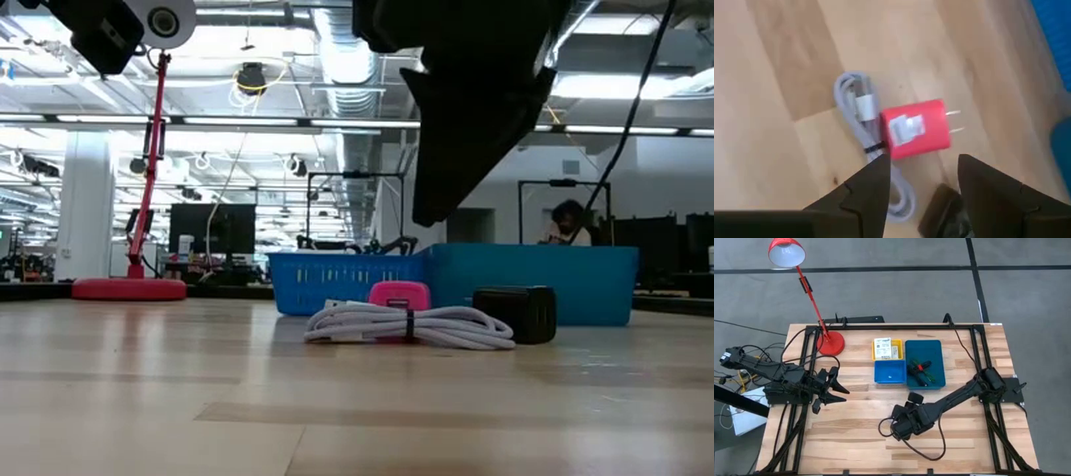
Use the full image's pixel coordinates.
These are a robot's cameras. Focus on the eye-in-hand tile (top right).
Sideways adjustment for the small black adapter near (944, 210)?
18mm right, approximately.
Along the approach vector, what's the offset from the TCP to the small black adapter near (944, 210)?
37mm ahead.
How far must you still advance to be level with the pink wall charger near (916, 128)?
Estimated 41mm.
